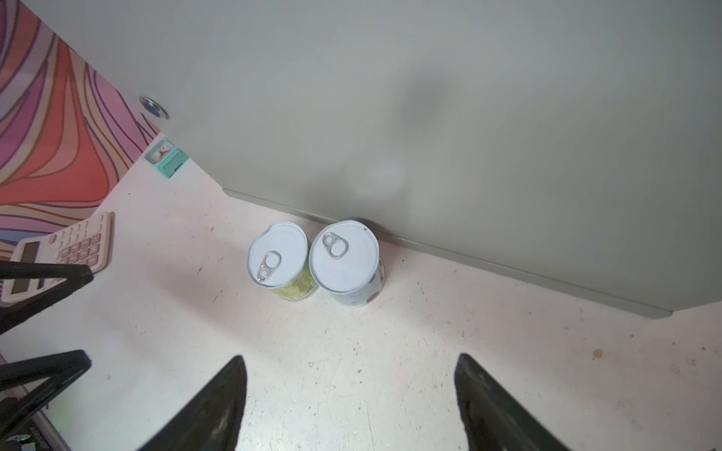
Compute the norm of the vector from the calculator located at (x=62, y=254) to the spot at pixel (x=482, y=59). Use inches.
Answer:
25.7
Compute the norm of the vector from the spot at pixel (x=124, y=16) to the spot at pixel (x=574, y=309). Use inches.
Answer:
17.0
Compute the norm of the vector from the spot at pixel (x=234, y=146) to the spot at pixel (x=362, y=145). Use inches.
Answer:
6.2
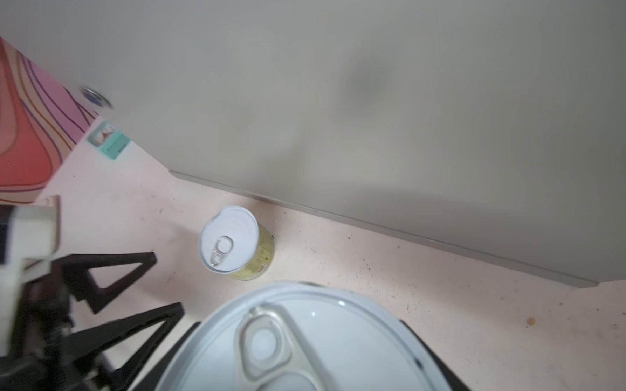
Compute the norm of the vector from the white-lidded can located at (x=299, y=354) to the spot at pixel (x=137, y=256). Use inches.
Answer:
10.5
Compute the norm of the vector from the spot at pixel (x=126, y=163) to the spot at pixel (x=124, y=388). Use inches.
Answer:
15.1
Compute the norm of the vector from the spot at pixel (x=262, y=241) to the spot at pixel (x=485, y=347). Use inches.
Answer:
9.7
